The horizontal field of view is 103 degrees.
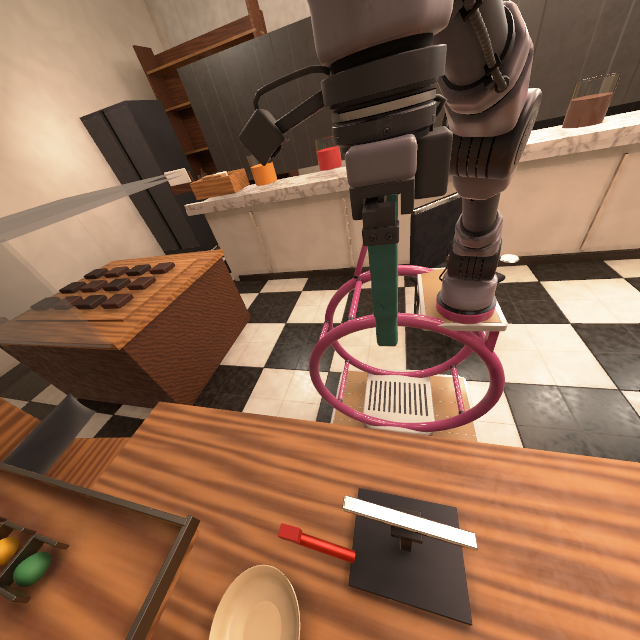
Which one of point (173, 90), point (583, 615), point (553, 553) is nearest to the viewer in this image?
point (583, 615)

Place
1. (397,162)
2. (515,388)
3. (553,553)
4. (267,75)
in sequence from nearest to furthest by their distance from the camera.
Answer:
1. (397,162)
2. (553,553)
3. (515,388)
4. (267,75)

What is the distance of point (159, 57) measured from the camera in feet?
13.567

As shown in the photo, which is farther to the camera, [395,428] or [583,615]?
[395,428]

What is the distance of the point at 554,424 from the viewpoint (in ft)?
4.706

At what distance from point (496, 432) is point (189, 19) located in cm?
783.2

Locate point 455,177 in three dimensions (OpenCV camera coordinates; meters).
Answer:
(0.249, -0.262, 0.464)

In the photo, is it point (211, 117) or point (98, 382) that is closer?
point (98, 382)

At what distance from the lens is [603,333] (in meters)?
1.816

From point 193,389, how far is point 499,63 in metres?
2.360

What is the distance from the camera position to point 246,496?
0.746 meters

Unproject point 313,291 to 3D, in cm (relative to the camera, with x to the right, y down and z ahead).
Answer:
(-7.9, -34.4, 304.8)

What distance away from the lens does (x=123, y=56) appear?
4.367m

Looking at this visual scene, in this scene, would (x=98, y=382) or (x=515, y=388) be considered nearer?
(x=515, y=388)

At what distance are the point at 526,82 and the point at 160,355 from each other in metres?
2.111

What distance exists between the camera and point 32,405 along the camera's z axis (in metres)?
2.484

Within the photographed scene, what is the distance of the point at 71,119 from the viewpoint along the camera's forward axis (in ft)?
12.055

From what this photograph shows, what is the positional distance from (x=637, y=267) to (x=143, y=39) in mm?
8141

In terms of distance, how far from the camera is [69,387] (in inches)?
89.74

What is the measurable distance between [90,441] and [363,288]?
2.531m

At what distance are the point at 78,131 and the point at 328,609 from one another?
5924mm

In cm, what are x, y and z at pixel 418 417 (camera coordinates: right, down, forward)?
(53.0, 52.5, 135.8)

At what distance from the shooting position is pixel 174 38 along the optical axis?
491.9cm
